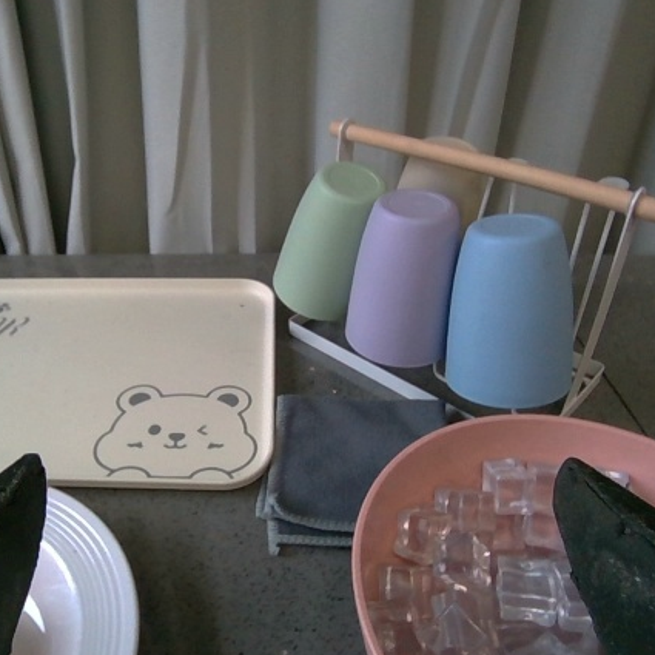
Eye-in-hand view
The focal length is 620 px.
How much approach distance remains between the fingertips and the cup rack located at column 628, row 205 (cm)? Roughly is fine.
about 27 cm
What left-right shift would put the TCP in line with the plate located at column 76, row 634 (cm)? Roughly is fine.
left 9 cm
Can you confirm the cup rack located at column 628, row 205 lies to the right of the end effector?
yes
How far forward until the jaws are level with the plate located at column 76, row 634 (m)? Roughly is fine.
about 0.11 m
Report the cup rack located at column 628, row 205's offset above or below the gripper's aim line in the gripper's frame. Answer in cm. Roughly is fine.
down 4 cm
